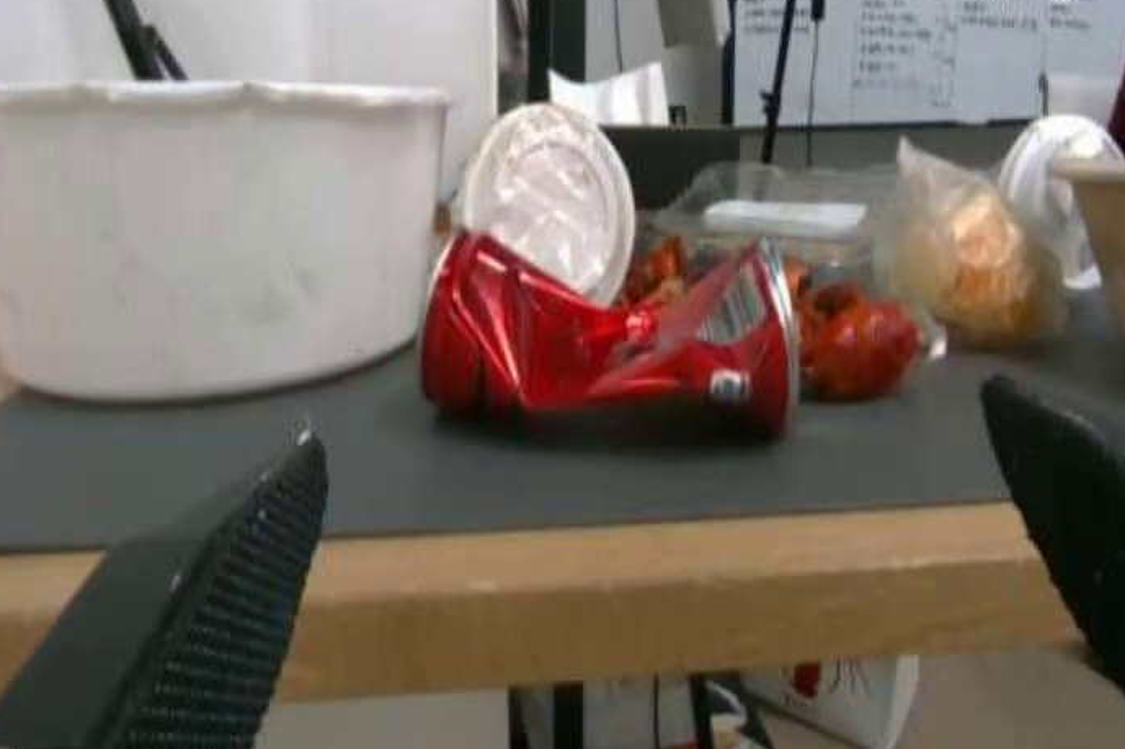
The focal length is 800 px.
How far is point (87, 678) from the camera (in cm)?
7.3
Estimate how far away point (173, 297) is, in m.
0.29
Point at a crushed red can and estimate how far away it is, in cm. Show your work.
Pixel: (510, 340)
Endpoints: (425, 315), (798, 340)
Size in the image = sqrt((798 - 425)^2 + (340 - 315)^2) = 374 px
Physical size: about 12.7 cm
Distance = focal length * physical size / size in the image = 800 * 12.7 / 374 = 27.2 cm
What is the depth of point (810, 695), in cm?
140.9
